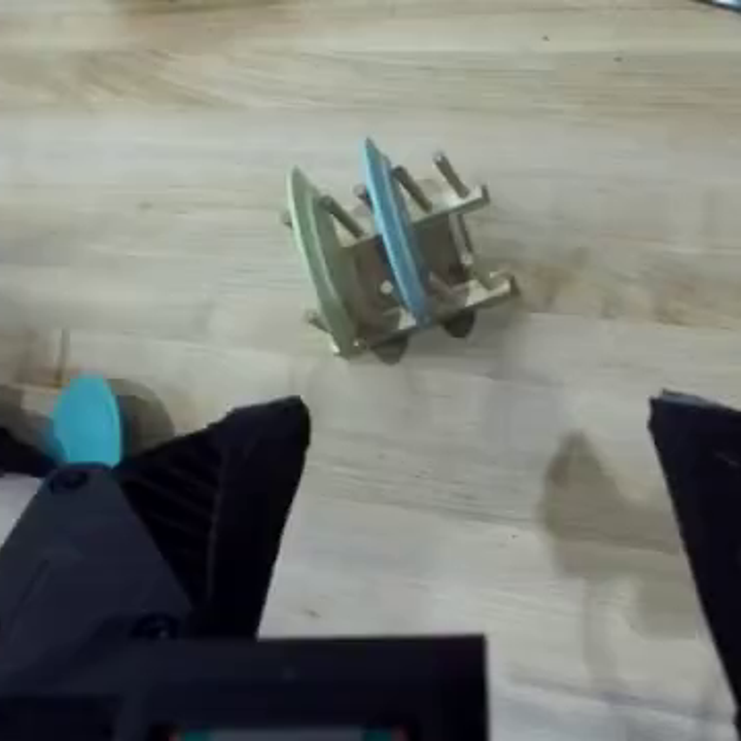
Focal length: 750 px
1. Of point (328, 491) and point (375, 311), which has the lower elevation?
It's point (328, 491).
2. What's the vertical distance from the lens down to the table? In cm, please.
It's 47.0 cm up.
